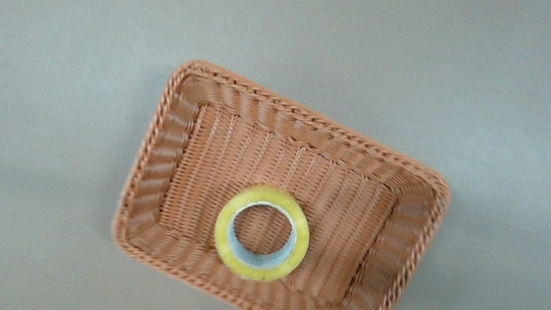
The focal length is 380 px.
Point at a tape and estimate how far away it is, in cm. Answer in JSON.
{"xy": [254, 267], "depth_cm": 46.6}
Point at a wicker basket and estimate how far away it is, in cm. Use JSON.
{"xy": [224, 135], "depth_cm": 48.6}
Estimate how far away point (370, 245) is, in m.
0.496
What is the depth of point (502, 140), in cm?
46.8
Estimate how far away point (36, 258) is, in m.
0.537
